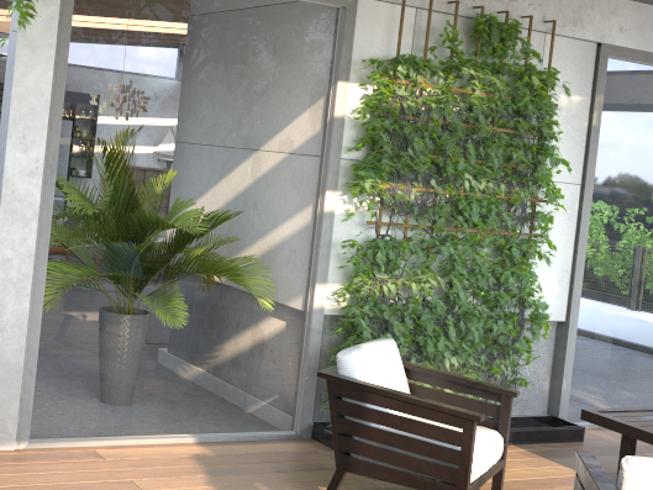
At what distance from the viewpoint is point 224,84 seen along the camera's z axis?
6079mm

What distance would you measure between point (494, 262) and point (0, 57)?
133 inches

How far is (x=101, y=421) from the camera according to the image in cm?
594

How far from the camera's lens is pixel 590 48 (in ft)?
24.7

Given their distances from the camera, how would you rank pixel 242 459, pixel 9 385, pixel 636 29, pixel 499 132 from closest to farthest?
pixel 9 385 → pixel 242 459 → pixel 499 132 → pixel 636 29

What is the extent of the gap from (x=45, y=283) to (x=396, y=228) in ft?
7.42

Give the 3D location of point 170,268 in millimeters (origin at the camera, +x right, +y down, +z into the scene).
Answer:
(-863, 131, 6046)

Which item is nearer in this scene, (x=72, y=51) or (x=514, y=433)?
(x=72, y=51)

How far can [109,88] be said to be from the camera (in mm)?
5717

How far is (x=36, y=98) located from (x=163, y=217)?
0.99 m

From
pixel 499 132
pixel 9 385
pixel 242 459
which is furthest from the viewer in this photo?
pixel 499 132

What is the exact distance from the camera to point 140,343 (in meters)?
6.00

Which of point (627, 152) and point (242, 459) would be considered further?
point (627, 152)

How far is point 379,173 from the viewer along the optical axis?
21.3 ft

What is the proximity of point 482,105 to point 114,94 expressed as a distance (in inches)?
92.6

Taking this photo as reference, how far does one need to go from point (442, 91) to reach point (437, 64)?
7.0 inches

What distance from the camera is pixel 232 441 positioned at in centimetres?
635

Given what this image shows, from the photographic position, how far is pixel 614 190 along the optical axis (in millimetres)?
7818

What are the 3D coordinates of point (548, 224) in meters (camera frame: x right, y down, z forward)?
(1.44, -0.14, 7.28)

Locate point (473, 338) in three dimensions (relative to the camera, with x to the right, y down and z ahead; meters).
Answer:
(0.91, 0.58, 6.99)

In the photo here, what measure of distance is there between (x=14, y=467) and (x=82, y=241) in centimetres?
120

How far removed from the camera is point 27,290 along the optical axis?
18.2 ft

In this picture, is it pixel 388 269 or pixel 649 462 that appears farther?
pixel 388 269
